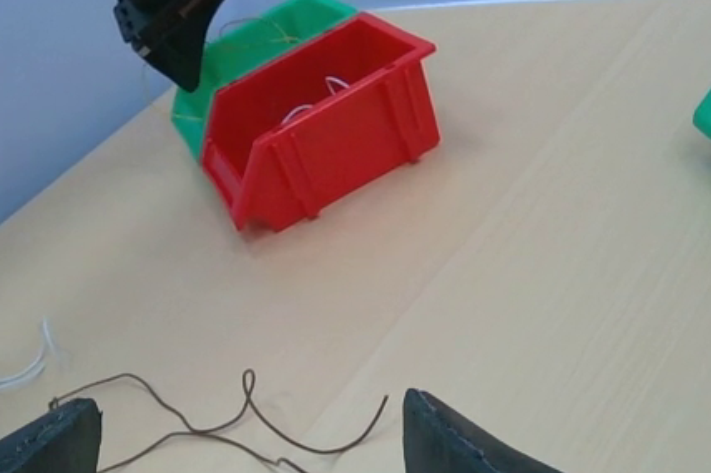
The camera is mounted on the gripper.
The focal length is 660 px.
1. Direction in the image for moving the green bin at pixel (x=311, y=14) to the red plastic bin at pixel (x=278, y=171)? Answer up or down.
Down.
2. Is the 9 cm opening of the gripper wide enough for the red plastic bin at pixel (x=278, y=171)? Return a boolean.
False
